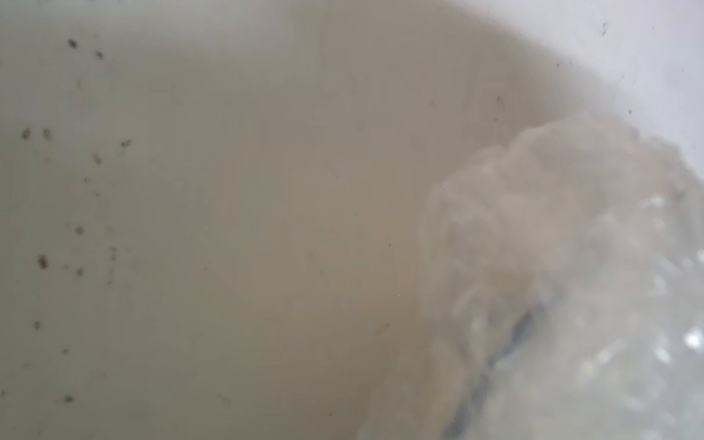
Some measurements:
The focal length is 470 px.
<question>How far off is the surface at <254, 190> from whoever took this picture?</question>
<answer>around 3.9in</answer>
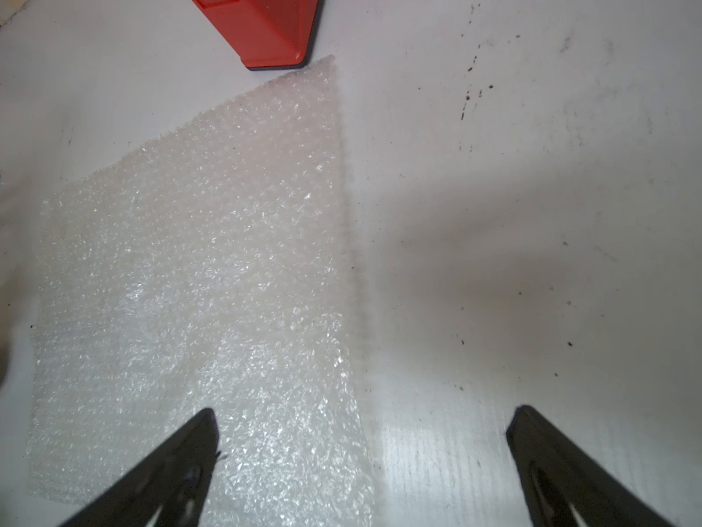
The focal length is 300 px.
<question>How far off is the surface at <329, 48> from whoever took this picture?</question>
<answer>around 8.3in</answer>
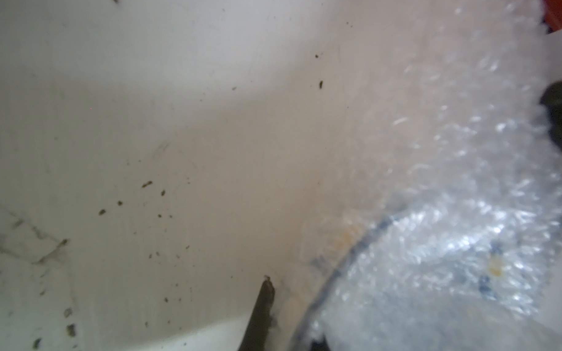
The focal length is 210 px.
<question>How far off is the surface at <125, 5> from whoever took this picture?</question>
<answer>around 2.9in</answer>
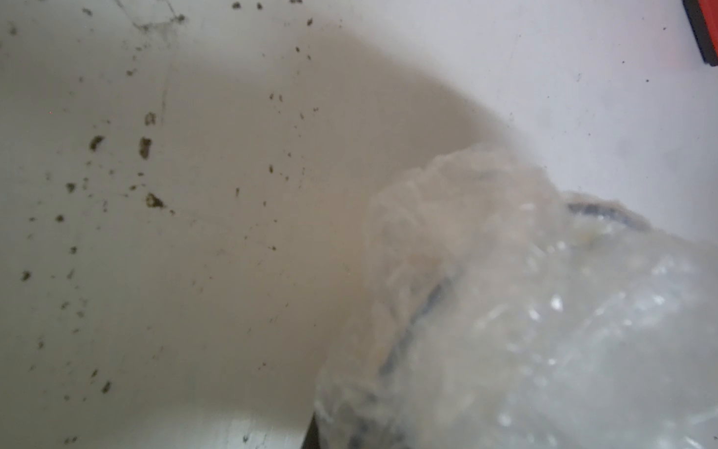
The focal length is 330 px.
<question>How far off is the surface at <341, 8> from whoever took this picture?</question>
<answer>around 4.1in</answer>
